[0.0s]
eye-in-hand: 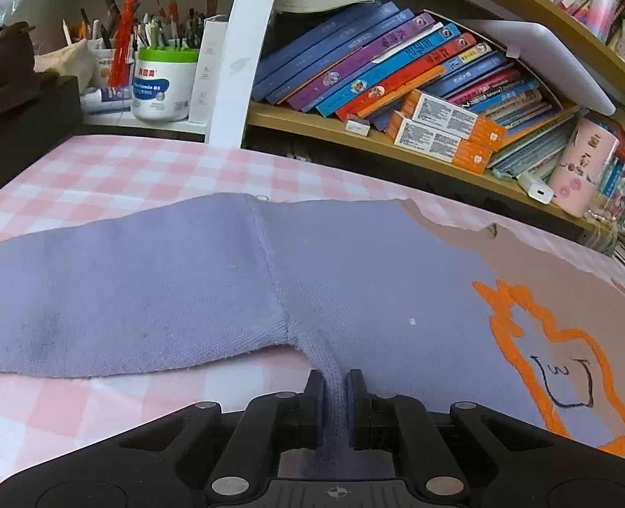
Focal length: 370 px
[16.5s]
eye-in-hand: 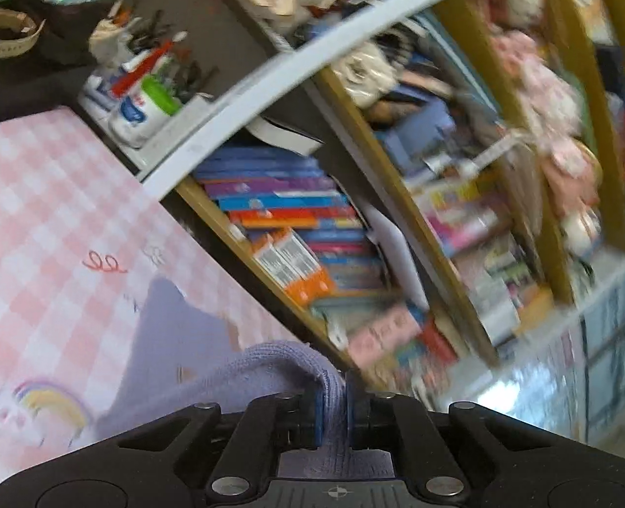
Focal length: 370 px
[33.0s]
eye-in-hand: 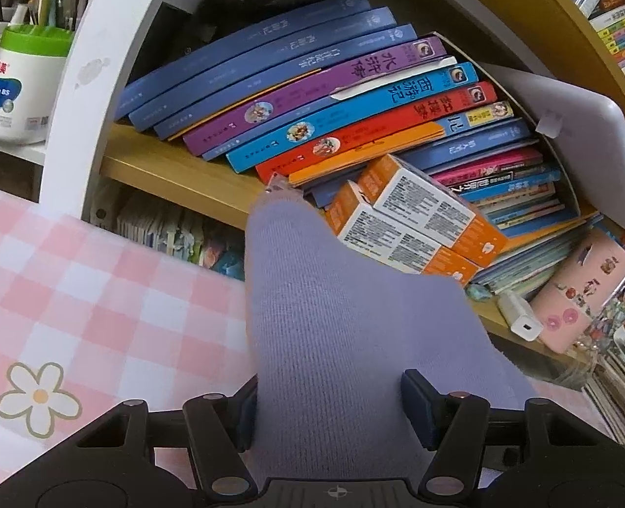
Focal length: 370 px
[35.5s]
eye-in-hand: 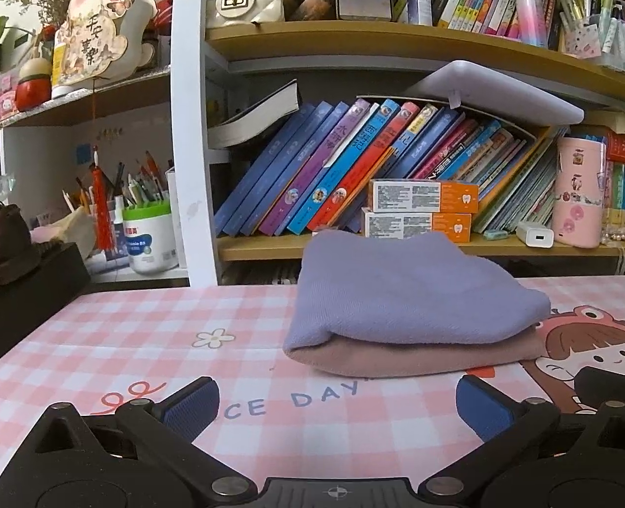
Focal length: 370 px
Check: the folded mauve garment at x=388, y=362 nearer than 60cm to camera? Yep.
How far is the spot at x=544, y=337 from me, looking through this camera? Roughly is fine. About 28cm.
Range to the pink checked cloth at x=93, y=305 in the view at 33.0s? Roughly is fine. About 17cm.
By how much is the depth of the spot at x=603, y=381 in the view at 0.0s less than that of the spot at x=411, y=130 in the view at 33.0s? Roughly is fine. 10cm.
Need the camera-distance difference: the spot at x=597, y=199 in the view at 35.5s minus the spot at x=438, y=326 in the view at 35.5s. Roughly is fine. About 18cm.
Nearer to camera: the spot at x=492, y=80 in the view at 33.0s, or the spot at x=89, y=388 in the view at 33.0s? The spot at x=89, y=388 in the view at 33.0s.
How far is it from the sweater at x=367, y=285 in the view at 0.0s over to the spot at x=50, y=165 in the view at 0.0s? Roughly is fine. About 33cm.
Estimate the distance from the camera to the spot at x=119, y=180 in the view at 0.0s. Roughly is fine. About 29cm.
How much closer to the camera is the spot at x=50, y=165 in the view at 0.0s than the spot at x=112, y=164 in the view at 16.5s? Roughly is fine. 17cm.
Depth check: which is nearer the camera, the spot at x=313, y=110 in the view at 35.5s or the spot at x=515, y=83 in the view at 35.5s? The spot at x=515, y=83 in the view at 35.5s.
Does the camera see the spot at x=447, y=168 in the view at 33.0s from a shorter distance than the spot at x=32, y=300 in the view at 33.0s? Nope.
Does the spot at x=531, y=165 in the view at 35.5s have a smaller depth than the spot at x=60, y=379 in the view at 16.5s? Nope.
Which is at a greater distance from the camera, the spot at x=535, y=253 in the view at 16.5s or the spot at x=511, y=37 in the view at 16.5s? The spot at x=535, y=253 in the view at 16.5s.
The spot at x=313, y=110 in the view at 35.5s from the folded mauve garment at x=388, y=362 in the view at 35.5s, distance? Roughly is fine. About 37cm.
